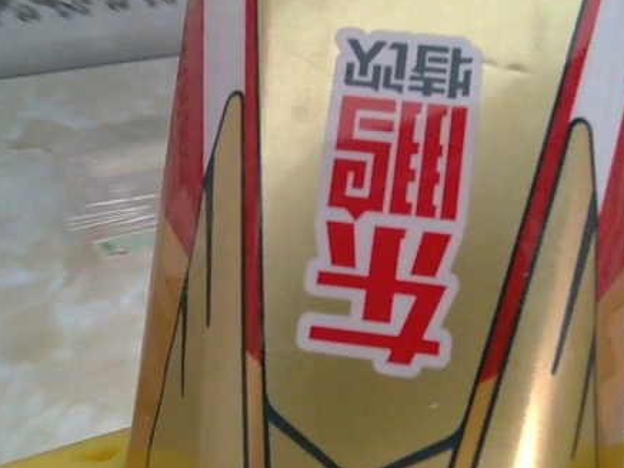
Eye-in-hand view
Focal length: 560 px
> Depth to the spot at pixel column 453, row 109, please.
~5.9 centimeters
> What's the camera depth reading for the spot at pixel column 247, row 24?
~6.2 centimeters
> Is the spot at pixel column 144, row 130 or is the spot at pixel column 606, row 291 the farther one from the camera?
the spot at pixel column 144, row 130
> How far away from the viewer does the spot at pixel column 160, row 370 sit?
~6.4 centimeters
